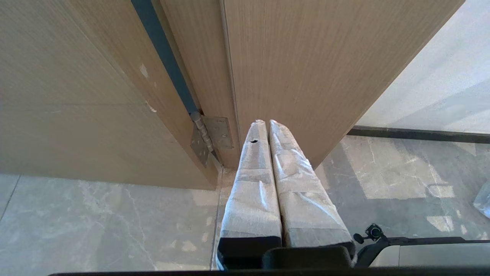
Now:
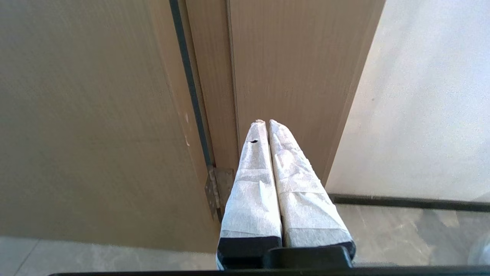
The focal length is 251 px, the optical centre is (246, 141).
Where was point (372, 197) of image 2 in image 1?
[387, 128]
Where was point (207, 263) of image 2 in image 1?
[203, 199]
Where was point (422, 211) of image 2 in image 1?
[439, 143]
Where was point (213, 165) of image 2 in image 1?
[200, 113]
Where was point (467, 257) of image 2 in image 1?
[476, 193]
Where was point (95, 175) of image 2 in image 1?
[39, 135]
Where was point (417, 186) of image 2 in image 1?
[444, 119]
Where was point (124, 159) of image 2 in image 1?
[68, 122]
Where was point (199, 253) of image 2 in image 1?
[193, 189]
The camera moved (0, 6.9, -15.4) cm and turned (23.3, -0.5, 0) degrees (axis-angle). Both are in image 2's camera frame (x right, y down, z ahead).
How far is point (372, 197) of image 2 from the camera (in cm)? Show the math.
In image 1: (387, 128)
Lens distortion: small
Without the rotation = (387, 128) rotated by (-23.3, 0.5, 0) degrees = (399, 234)
Shift in y = 234 − 197 = 37 px
Pixels from centre = 234 − 141 = 93 px
Depth = (focal length × move down − pixels from centre × move ahead) / shift = (251 × 6.9 − 93 × (-15.4)) / 37 = (1731.9 − (-1432.2)) / 37 = 3164.1 / 37 = 85.5 cm
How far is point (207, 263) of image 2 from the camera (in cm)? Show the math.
In image 1: (203, 199)
Lens distortion: small
Without the rotation = (203, 199) rotated by (-23.3, 0.5, 0) degrees = (197, 325)
Shift in y = 325 − 263 = 62 px
Pixels from centre = 325 − 141 = 184 px
Depth = (focal length × move down − pixels from centre × move ahead) / shift = (251 × 6.9 − 184 × (-15.4)) / 62 = (1731.9 − (-2833.6)) / 62 = 4565.5 / 62 = 73.6 cm
